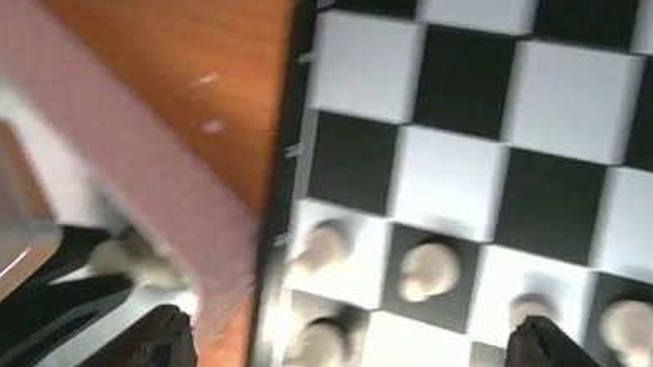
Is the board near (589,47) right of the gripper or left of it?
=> right
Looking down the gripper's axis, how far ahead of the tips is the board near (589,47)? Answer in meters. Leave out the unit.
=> 0.107
